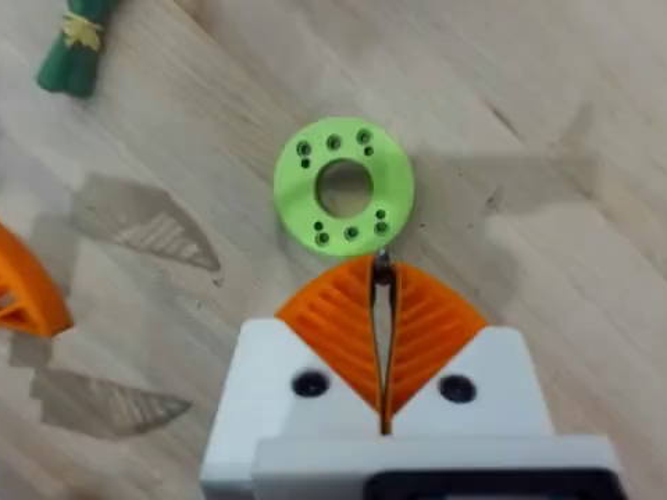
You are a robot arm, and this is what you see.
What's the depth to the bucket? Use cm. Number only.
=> Not in the image.
